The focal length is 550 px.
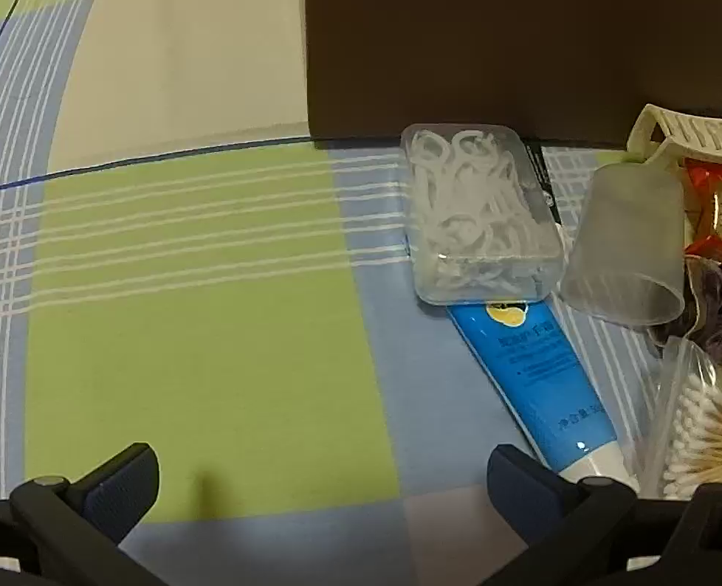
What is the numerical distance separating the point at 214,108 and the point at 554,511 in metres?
0.250

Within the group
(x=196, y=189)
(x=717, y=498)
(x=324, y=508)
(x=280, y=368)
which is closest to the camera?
(x=717, y=498)

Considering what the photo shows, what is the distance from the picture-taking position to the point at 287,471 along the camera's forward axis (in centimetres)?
19.3

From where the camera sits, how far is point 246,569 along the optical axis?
175 mm

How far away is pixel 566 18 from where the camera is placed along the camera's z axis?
19.6 centimetres

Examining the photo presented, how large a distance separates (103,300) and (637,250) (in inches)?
9.09

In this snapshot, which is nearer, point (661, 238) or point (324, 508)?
point (324, 508)

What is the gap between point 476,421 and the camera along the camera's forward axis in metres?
0.206

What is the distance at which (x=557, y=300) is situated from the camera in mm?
236

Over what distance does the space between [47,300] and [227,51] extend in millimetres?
174

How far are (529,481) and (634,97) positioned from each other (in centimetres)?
21.2

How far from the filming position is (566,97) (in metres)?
0.241

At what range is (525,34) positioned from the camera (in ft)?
0.672

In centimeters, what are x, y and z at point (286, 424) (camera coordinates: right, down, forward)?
(-2.8, 4.9, 20.2)

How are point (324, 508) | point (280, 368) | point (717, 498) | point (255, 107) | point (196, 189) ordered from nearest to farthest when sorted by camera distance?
point (717, 498), point (324, 508), point (280, 368), point (196, 189), point (255, 107)

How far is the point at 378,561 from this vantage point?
0.589 feet

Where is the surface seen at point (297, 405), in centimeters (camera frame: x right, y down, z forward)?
(-2.4, 4.3, 20.5)

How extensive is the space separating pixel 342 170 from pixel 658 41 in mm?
165

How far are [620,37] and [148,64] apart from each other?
0.824 ft

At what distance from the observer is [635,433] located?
0.681ft

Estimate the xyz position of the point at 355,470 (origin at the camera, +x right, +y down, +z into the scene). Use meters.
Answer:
(-0.002, 0.065, 0.195)

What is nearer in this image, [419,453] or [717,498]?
[717,498]

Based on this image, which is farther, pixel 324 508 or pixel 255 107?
pixel 255 107
